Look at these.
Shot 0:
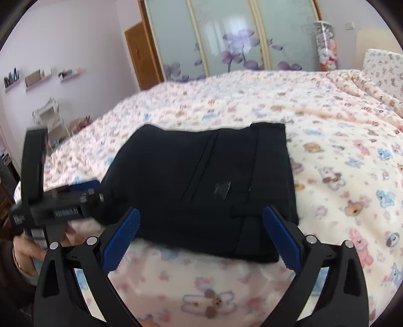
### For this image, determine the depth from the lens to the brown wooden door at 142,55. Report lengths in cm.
254 cm.

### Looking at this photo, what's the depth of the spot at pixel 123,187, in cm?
21 cm.

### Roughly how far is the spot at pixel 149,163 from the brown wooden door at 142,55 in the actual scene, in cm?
345 cm.

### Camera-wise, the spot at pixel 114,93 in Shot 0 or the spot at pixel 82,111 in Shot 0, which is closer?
The spot at pixel 82,111 in Shot 0.

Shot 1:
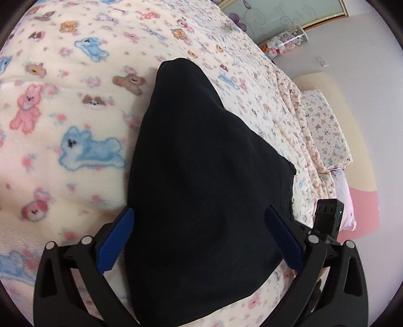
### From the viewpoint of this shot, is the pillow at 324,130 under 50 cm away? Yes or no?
No.

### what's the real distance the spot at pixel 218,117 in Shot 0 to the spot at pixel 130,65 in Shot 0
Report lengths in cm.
358 cm.

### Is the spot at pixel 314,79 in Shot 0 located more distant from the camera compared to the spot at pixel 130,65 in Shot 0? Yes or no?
No.

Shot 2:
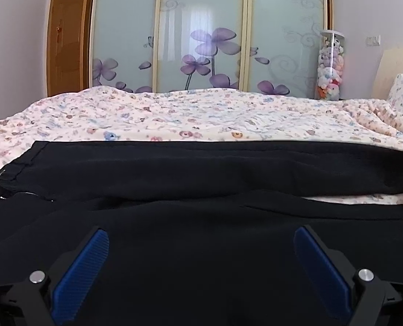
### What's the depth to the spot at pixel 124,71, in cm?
205 cm.

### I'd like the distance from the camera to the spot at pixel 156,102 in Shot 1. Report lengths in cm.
12 cm.

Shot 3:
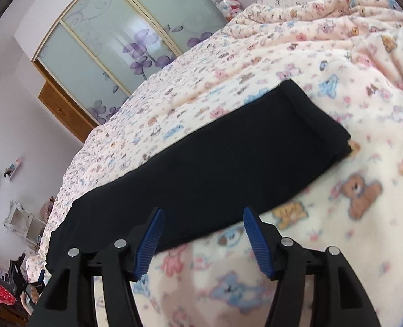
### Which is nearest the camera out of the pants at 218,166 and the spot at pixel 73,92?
The pants at 218,166.

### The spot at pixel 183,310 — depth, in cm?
10 cm.

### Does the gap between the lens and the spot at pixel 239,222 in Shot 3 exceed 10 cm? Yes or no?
Yes.

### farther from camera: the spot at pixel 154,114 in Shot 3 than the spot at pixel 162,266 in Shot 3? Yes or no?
Yes.

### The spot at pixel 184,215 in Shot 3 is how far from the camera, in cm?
18 cm.

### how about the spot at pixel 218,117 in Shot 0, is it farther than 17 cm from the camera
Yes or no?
Yes.

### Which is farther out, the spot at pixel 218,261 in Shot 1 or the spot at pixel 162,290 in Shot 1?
The spot at pixel 218,261 in Shot 1.

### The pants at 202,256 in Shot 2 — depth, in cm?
17 cm.

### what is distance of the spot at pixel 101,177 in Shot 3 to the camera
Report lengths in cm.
48 cm.

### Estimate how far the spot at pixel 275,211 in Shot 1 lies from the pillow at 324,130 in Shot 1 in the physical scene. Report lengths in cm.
112 cm.

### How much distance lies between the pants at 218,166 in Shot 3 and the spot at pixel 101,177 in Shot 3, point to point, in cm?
45 cm.

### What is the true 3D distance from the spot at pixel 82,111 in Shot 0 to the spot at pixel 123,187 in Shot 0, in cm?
273 cm.

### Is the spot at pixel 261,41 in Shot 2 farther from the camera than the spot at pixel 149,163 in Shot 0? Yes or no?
Yes.

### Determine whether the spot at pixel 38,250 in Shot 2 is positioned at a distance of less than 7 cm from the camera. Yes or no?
No.

